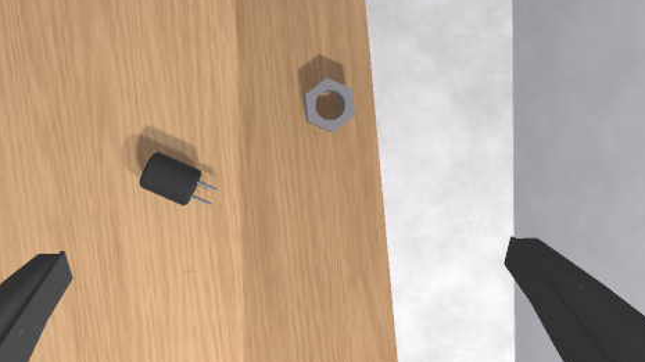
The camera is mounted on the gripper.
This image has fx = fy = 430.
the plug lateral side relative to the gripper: Left
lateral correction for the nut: Right: 5 cm
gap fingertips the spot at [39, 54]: 35 cm
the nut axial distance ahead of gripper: 26 cm
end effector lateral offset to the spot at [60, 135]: Left: 19 cm
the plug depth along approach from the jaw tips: 22 cm
